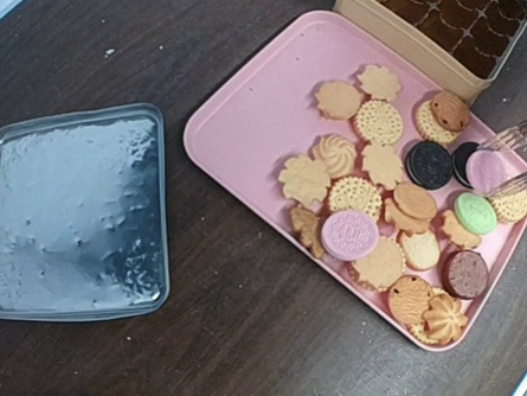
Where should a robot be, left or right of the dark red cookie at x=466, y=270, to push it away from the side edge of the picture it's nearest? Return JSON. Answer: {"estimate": "right"}
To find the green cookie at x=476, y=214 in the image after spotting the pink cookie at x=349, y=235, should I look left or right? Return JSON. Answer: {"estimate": "right"}
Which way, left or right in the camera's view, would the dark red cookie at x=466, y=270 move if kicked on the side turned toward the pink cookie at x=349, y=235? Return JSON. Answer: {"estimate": "right"}
